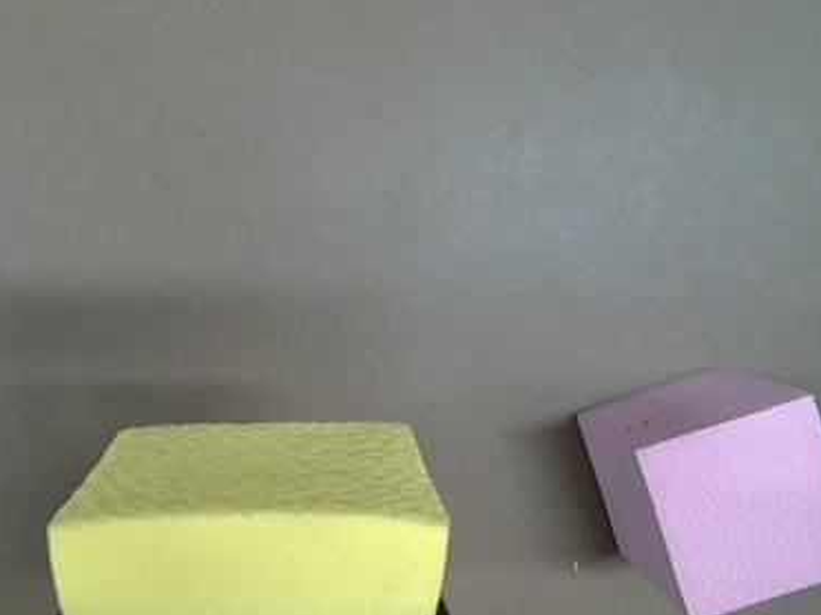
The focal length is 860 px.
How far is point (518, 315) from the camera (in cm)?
33.3
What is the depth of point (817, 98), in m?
0.328
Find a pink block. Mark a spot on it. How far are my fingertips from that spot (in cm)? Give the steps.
Where the fingertips would meet: at (260, 594), depth ≈ 16.4 cm
Pink block: at (718, 476), depth ≈ 27.3 cm
Forward = object depth − fingertip depth = 27.3 − 16.4 = 10.9 cm
Right of the fingertips ≈ 14.0 cm
Down from the fingertips ≈ 0.3 cm
Total distance = √(forward² + right² + down²) = √(10.9² + 14.0² + 0.3²) = 17.7 cm
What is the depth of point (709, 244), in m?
0.331
